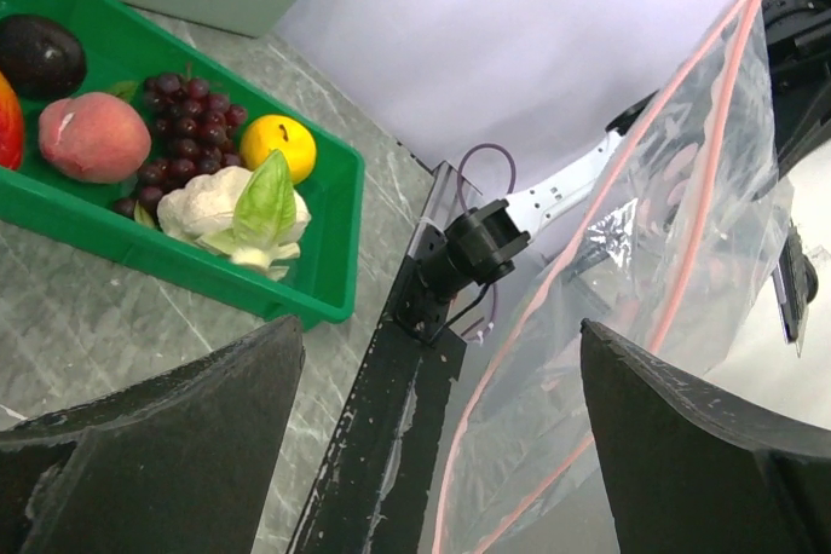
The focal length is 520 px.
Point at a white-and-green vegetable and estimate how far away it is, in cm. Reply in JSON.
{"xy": [237, 214], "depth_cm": 40.1}
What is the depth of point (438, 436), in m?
0.566
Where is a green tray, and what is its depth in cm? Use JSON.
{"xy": [56, 206], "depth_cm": 35.2}
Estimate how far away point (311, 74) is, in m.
0.760
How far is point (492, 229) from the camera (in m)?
0.605
